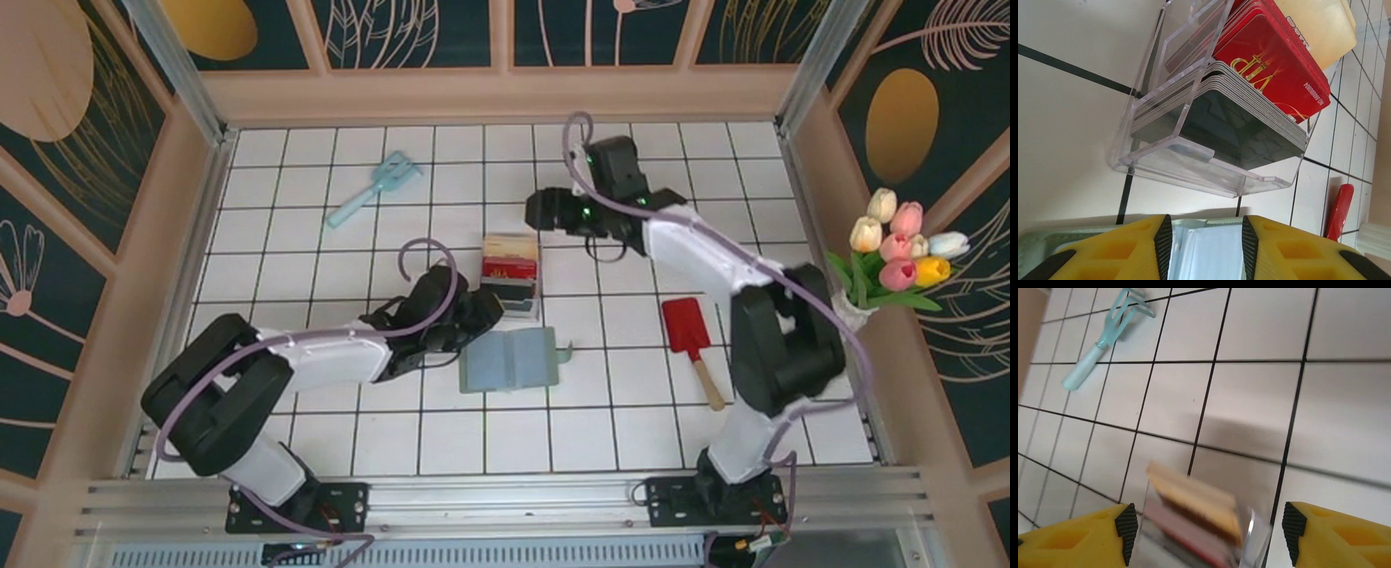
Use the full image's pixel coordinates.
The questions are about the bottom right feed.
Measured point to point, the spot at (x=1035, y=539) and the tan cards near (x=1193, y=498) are 118 mm apart.
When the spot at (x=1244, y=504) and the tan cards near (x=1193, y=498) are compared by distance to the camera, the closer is the tan cards near (x=1193, y=498).
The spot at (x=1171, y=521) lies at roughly 187 mm from the camera.
